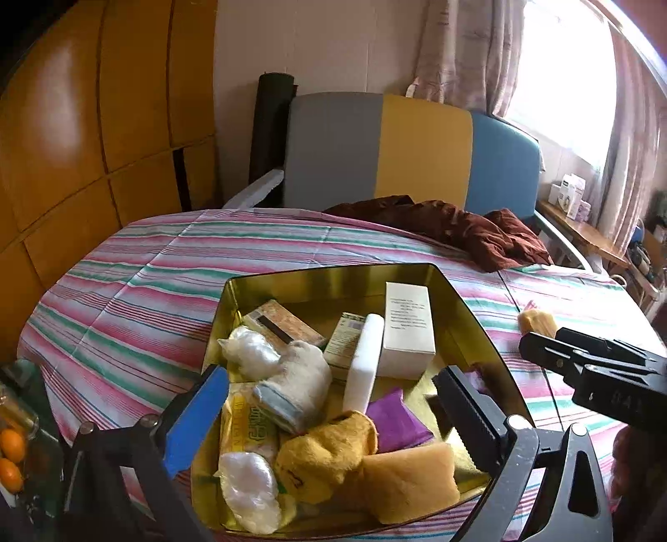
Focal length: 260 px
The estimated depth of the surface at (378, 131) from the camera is 832 mm.
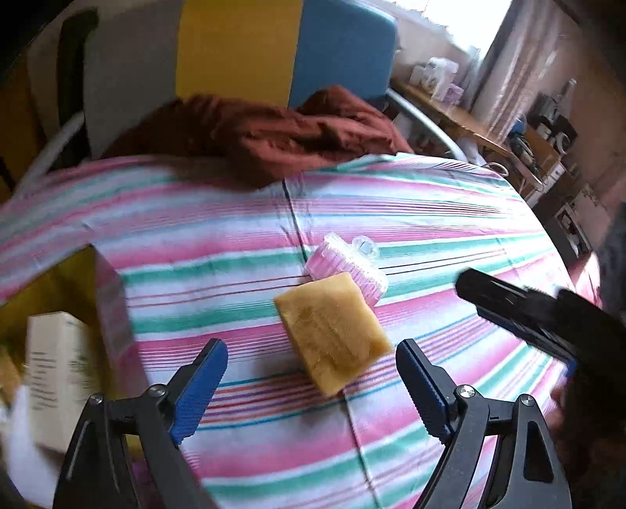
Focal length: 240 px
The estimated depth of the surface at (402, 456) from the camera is 140 mm.
